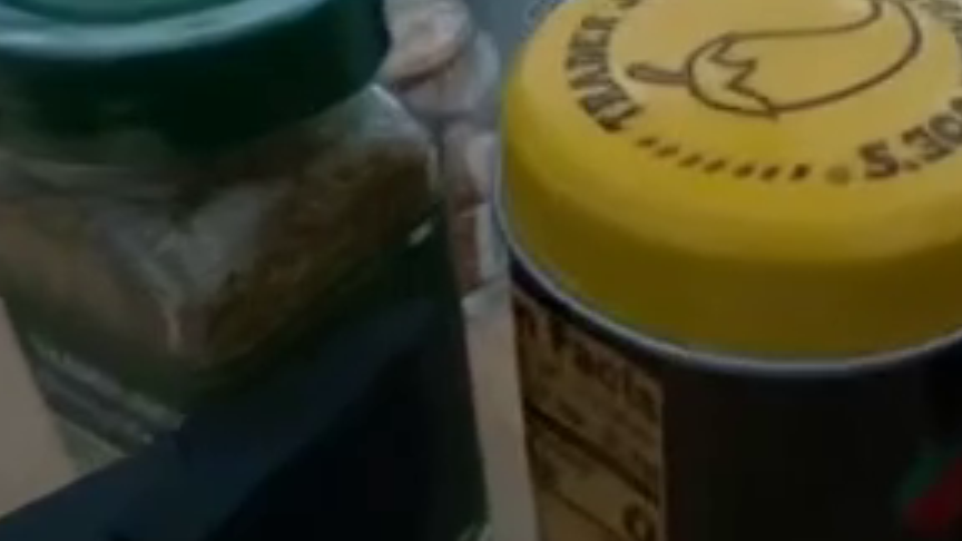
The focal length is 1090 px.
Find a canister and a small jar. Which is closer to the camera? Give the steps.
Canister: pixel (786, 115), depth: about 8.1 cm
Small jar: pixel (208, 198), depth: about 11.4 cm
Comparison: 8.1 < 11.4
Closer to the camera: canister
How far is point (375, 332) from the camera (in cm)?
9.6
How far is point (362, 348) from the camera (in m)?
0.092
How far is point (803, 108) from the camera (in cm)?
8.1
